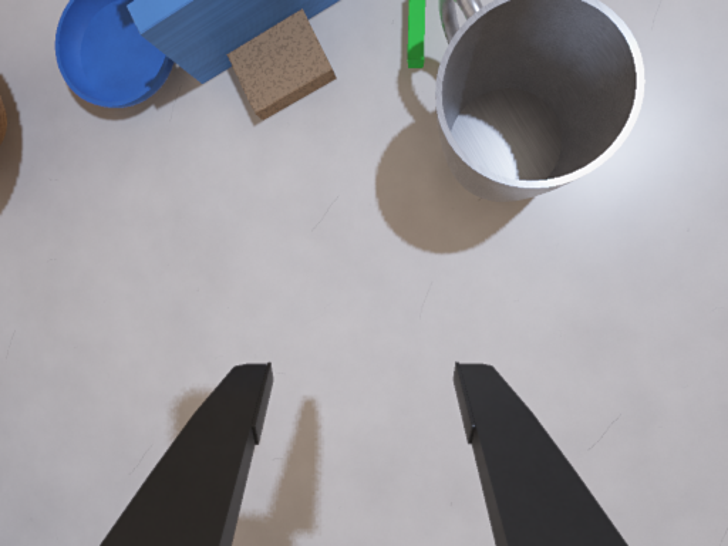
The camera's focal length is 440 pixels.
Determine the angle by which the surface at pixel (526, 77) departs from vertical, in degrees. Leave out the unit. 7
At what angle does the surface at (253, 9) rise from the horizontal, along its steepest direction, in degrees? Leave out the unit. 90
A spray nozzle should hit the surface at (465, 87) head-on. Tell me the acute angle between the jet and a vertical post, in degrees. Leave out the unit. 84
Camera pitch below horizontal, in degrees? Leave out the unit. 81
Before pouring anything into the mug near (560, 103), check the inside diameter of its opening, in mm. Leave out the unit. 89
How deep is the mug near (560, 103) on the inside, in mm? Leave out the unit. 94
